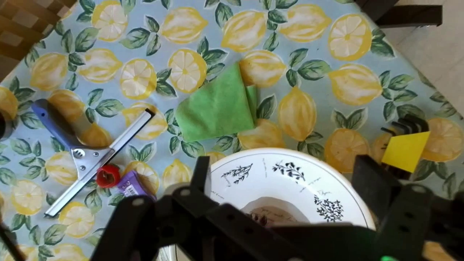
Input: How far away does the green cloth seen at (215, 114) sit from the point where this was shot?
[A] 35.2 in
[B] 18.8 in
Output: B
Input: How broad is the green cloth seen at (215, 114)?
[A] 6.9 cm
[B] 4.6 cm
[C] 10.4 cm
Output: C
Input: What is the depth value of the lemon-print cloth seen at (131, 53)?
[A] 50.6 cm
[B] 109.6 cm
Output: A
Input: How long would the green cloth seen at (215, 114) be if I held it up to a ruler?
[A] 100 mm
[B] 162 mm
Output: B
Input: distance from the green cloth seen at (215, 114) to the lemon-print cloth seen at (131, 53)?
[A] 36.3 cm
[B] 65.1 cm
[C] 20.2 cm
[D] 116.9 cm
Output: C
